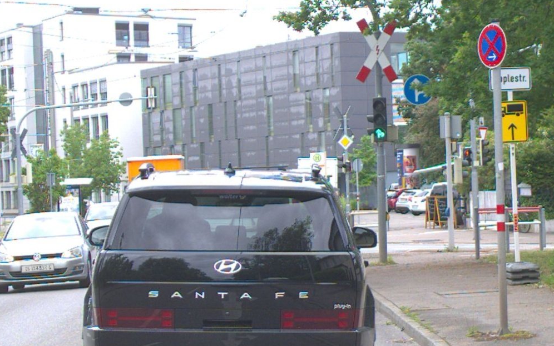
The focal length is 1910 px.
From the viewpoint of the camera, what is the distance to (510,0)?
100 ft

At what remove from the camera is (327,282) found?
11.1 m

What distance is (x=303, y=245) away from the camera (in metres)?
11.2

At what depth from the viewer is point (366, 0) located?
32208 millimetres

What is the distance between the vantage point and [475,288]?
89.1ft

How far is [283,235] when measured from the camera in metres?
13.4

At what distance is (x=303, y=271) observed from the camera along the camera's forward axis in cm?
1119

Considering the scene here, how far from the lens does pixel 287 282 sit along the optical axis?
11.2m

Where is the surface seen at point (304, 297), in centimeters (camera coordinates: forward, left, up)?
(1116, -16, -73)

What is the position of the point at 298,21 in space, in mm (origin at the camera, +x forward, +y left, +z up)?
(35287, -396, 2776)

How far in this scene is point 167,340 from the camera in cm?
1116
